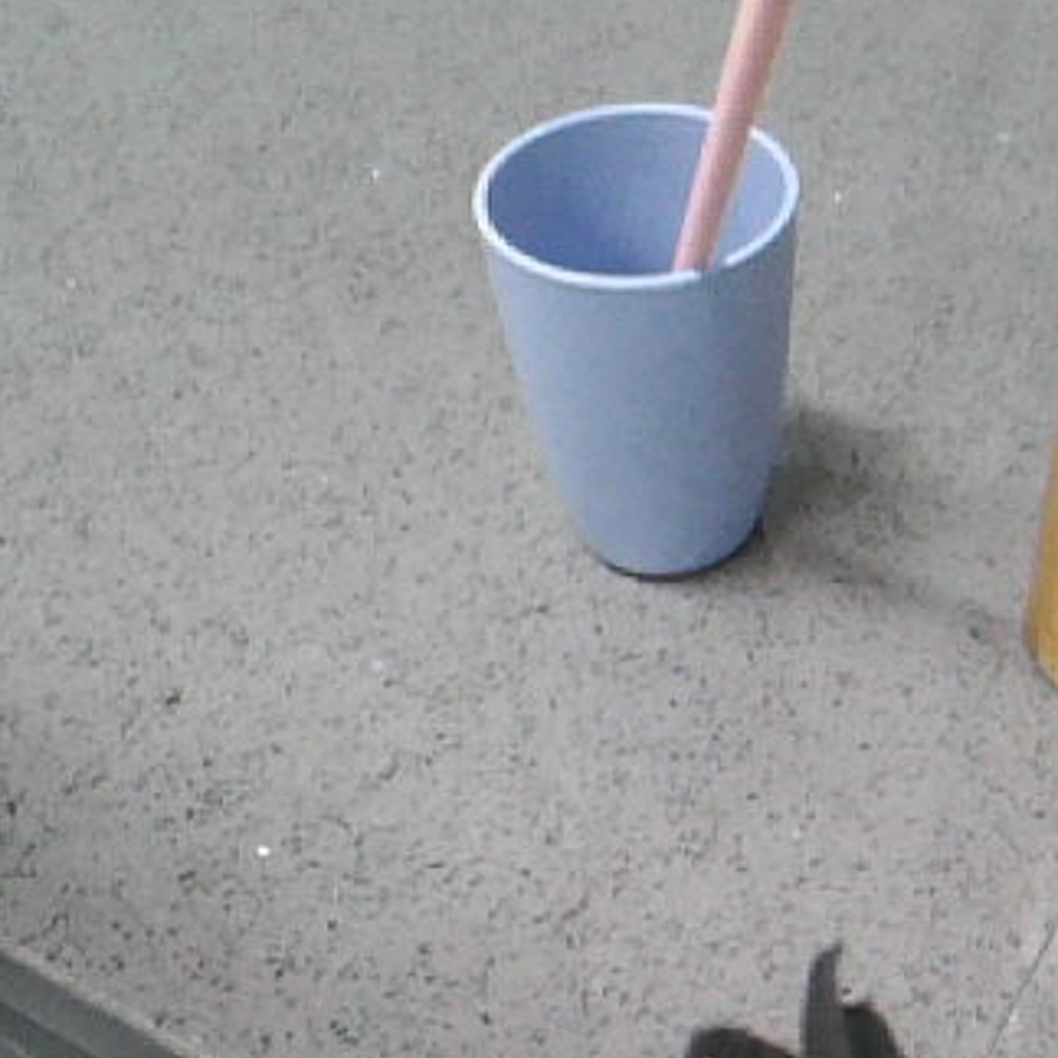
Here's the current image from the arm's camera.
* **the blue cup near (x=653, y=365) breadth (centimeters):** 6.9
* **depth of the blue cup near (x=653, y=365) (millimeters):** 380
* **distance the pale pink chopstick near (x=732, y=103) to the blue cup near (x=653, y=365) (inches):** 3.1
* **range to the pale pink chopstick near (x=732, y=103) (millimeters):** 312
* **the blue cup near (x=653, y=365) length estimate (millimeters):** 120
